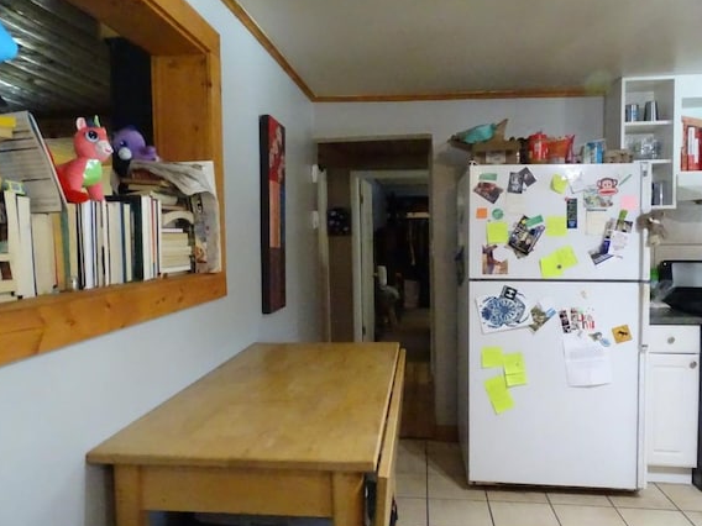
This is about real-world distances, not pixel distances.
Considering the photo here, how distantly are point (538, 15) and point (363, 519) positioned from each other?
1908 mm

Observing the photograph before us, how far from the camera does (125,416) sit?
1.23 metres

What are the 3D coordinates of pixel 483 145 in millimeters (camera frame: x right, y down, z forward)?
(648, -576, 2583)

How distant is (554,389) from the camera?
8.26 ft

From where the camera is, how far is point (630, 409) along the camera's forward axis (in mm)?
2498

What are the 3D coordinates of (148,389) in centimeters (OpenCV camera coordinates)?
(-51, 32, 134)

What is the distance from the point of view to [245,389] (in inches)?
58.8

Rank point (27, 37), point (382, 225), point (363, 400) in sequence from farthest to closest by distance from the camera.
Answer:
point (382, 225) > point (27, 37) > point (363, 400)

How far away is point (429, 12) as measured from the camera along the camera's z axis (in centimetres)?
201

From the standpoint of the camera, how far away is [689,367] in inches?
104

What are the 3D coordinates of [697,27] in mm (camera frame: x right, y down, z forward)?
(1433, -974, 2196)

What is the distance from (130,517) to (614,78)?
118 inches

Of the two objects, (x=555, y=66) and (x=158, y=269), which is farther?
(x=555, y=66)

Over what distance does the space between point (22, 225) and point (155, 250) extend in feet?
1.42

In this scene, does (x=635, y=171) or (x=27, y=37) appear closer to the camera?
(x=27, y=37)

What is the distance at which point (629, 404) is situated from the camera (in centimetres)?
250

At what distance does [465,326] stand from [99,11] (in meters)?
2.11

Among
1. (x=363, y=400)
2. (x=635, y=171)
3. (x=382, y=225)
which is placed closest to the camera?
(x=363, y=400)

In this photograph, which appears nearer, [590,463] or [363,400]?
[363,400]

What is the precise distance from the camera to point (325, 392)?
1.45 meters

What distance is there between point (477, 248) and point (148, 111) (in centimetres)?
156

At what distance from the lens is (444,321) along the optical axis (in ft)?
10.9

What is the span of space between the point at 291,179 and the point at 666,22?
5.79ft
